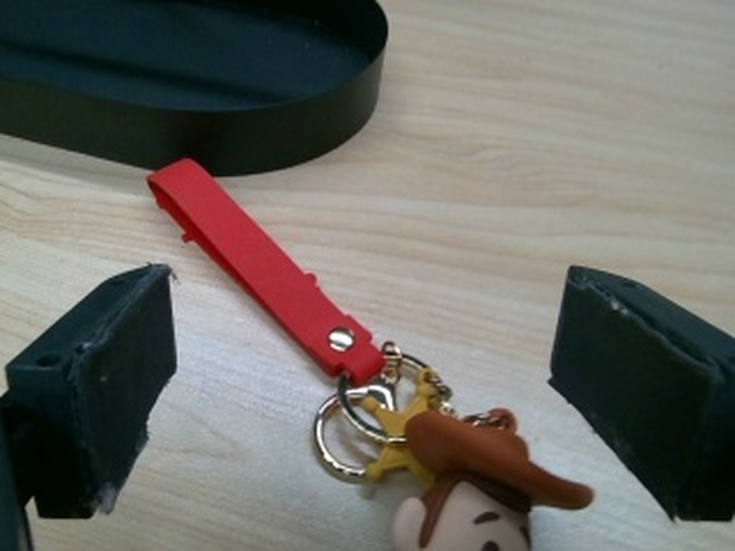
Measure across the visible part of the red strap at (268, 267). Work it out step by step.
Actual size: about 1.7 cm
Edges: (247, 291), (283, 252)
Apparent size = sqrt((283 - 247)^2 + (291 - 252)^2) = 53 px
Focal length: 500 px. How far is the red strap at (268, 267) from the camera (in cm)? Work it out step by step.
Depth = focal length * actual size / apparent size = 500 * 1.7 / 53 = 16.0 cm
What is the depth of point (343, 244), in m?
0.178
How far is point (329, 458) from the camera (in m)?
0.127
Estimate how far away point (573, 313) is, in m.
0.090
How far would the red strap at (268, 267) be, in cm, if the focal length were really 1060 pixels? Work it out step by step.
Depth = focal length * actual size / apparent size = 1060 * 1.7 / 53 = 34.0 cm
